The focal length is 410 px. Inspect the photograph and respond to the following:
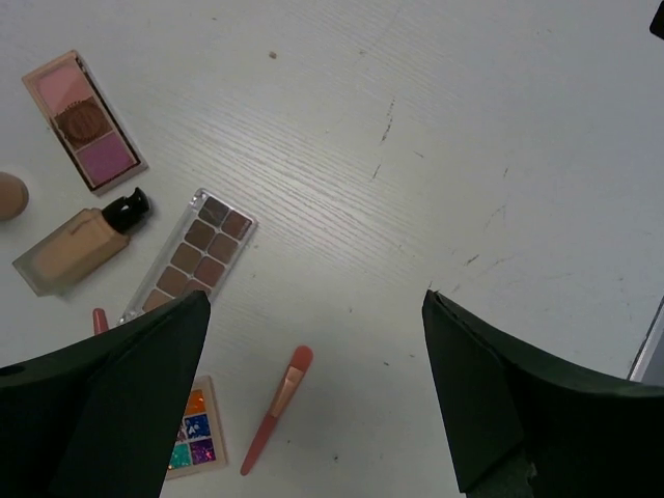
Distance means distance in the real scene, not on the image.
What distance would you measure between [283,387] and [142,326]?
230mm

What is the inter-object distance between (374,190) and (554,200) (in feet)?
0.51

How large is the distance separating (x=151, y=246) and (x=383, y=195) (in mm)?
189

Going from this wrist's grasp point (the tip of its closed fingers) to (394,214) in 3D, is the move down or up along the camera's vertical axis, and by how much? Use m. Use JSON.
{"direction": "up", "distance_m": 0.050}

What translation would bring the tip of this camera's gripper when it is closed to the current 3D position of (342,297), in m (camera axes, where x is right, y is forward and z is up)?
(0.015, 0.178, -0.017)

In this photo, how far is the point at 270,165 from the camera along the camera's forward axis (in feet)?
1.07

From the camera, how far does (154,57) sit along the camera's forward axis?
0.33m

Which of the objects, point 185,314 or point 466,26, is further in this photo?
point 466,26

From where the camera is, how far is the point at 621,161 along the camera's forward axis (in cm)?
34.6

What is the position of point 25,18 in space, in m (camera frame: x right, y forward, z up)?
(-0.244, 0.320, 0.188)

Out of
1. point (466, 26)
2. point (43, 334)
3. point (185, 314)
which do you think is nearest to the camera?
point (185, 314)

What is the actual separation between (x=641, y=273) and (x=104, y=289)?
44.5 cm

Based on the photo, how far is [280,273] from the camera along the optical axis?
12.81 inches

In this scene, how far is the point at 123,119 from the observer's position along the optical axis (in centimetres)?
32.2

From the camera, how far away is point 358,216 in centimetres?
33.1

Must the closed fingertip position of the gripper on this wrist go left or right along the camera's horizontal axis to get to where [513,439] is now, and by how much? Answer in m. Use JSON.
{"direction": "right", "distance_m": 0.041}

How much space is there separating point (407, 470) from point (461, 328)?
270 millimetres

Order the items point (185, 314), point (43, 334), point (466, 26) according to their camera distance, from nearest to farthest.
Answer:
point (185, 314) → point (43, 334) → point (466, 26)

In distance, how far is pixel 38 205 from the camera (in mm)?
316

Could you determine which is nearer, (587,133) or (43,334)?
(43,334)

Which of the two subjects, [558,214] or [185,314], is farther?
[558,214]

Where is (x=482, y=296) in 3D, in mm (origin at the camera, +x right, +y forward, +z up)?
(124, 335, -34)

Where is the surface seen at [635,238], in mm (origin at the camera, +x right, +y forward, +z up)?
(260, 345, 15)

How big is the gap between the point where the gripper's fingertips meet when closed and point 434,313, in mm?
43

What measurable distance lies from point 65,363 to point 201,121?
0.28 meters

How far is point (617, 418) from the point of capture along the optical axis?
5.0cm

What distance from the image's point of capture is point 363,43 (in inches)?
13.20
